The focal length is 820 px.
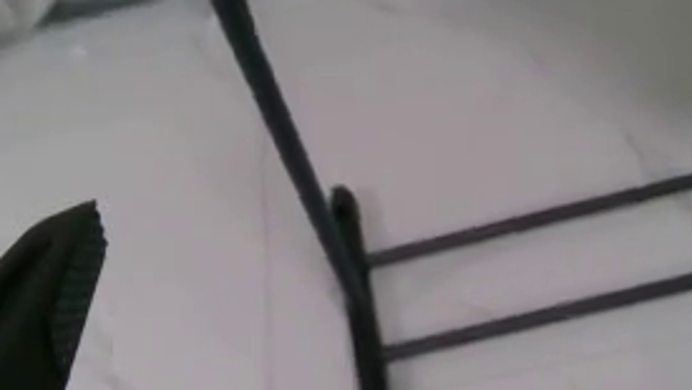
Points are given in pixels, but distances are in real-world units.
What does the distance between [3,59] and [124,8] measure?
9.97 inches

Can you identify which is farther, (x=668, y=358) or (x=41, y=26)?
(x=41, y=26)

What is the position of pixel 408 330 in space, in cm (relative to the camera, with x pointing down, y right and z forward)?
(17.1, 8.0, 101.7)

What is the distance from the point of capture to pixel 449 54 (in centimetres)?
132.5

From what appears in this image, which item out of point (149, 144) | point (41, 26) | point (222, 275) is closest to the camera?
point (222, 275)

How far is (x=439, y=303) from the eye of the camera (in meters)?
1.031

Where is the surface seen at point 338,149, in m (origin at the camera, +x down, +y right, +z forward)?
(-0.066, -0.010, 1.246)

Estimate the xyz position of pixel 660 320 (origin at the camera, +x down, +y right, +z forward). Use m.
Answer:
(0.148, 0.369, 0.947)

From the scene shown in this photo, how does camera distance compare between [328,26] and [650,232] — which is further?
[328,26]

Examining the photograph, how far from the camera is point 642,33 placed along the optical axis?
1.256m

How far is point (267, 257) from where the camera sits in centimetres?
114.1

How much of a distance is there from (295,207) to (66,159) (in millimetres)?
439

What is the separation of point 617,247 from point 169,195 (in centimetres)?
65.9

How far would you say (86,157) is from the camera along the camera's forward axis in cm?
136.1

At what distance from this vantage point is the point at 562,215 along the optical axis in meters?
1.065

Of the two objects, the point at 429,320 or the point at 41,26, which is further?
the point at 41,26

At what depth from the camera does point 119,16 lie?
1.582m

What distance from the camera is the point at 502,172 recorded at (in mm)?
1145

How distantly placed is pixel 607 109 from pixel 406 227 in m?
0.340

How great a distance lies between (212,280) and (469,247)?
0.356 m

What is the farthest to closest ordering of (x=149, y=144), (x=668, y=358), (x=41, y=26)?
(x=41, y=26) > (x=149, y=144) > (x=668, y=358)

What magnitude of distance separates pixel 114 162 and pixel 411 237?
531 millimetres

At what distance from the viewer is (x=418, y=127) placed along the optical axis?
123.8 cm
